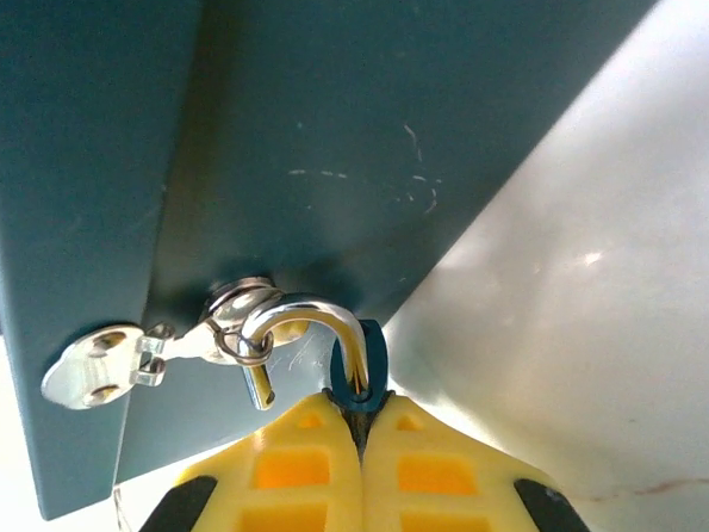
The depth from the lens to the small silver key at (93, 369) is 2.8 inches.
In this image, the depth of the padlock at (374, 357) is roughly 3.6 inches.
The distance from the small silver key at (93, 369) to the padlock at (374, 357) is 1.9 inches.
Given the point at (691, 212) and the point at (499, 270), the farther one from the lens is the point at (499, 270).
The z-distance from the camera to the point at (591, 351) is 2.9 inches.
